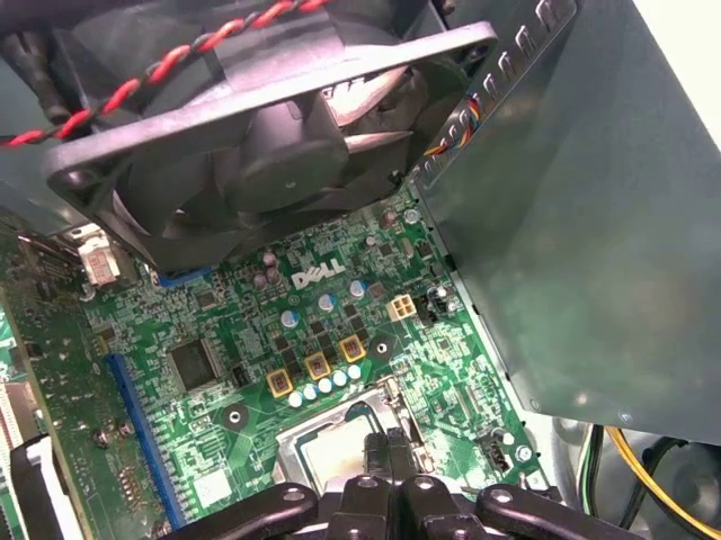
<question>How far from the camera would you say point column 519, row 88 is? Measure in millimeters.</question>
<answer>Depth: 149 mm.</answer>
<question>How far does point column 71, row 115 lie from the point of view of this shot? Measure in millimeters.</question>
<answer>Point column 71, row 115 sits about 77 mm away.</answer>
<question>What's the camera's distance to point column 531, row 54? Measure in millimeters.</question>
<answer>I'd say 138 mm.</answer>
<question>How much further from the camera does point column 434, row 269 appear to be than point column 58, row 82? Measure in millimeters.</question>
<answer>By about 155 mm.</answer>
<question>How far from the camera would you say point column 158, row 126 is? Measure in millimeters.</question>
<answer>Point column 158, row 126 sits about 76 mm away.</answer>
